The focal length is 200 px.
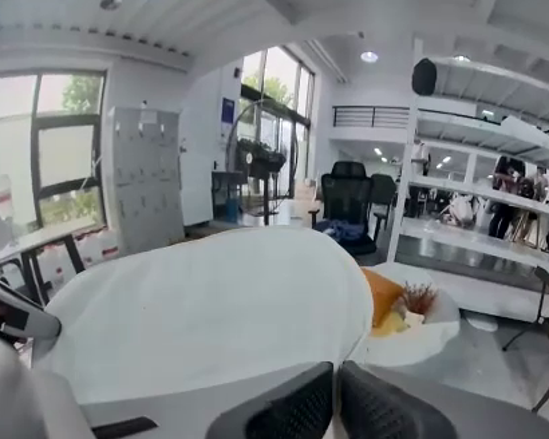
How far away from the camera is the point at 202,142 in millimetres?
3387

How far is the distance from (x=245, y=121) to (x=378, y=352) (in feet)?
15.871

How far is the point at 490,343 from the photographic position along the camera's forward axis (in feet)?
2.384

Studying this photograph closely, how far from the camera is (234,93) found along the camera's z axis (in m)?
4.099

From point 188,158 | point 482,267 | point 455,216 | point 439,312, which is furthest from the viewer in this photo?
point 455,216

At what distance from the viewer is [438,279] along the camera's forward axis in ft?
4.718

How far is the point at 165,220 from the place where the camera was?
300.0 centimetres

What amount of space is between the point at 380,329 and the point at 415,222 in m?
1.150

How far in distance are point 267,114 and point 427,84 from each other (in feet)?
14.792

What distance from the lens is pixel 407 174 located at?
1197 millimetres

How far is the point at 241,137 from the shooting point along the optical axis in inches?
177.32

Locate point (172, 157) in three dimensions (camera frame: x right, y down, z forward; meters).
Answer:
(-1.482, -0.903, 2.970)

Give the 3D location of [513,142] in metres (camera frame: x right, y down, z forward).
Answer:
(1.625, -0.693, 0.813)

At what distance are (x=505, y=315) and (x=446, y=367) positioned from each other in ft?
2.738

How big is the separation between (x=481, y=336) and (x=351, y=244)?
52.48 inches

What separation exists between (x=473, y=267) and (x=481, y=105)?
1.671m

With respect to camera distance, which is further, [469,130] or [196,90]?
[196,90]

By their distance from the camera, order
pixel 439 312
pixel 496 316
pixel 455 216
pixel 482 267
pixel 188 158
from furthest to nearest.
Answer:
pixel 455 216 → pixel 188 158 → pixel 482 267 → pixel 496 316 → pixel 439 312

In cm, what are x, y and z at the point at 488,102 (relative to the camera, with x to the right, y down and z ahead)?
(176.2, -121.0, 110.2)

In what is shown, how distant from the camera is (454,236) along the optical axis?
3.761ft

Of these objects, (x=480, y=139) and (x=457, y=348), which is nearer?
(x=457, y=348)

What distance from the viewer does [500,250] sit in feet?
2.826

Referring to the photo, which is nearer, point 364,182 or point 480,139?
point 480,139
